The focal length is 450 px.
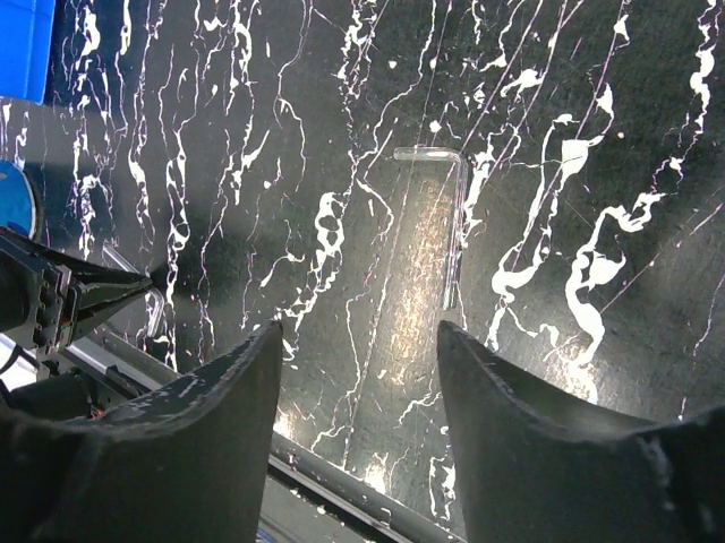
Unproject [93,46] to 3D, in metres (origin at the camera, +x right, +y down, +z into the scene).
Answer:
(-0.257, -0.216, 0.412)

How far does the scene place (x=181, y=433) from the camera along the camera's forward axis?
6.7 centimetres

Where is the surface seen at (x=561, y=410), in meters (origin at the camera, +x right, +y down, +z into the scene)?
(0.033, 0.023, 0.075)

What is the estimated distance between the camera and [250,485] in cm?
10.6

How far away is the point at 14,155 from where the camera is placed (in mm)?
512

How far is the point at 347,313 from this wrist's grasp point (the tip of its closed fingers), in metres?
0.166

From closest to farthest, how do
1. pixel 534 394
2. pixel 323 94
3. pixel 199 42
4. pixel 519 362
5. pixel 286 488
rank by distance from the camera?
pixel 534 394 < pixel 519 362 < pixel 323 94 < pixel 199 42 < pixel 286 488

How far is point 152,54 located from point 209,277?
19.7 centimetres

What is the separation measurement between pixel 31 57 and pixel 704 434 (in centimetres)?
58.0

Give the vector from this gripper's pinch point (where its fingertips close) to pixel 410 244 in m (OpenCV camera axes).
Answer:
(0.030, -0.039, 0.134)

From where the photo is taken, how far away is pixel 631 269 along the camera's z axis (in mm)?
225

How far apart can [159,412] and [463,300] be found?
0.218 m

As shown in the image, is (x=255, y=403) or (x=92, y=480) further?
(x=255, y=403)

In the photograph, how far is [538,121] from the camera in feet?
0.776

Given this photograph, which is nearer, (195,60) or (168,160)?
(195,60)

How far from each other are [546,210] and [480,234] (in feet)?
0.126

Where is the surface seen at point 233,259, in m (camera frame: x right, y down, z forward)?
(-0.109, -0.014, 0.362)

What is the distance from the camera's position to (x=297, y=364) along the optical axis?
0.345m

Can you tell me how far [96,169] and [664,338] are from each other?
49.0 cm

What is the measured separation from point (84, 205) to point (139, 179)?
9.9cm

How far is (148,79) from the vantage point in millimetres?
382

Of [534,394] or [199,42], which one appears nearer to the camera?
[534,394]

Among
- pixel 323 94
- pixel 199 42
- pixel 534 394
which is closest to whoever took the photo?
pixel 534 394

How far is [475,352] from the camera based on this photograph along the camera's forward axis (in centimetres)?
11.1

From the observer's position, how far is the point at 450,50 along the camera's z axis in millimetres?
254

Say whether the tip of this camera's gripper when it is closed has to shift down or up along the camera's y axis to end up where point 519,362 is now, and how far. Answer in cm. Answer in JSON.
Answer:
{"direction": "down", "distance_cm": 3.1}

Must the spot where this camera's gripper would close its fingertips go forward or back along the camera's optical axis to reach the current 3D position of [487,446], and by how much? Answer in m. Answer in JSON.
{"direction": "back", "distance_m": 0.059}
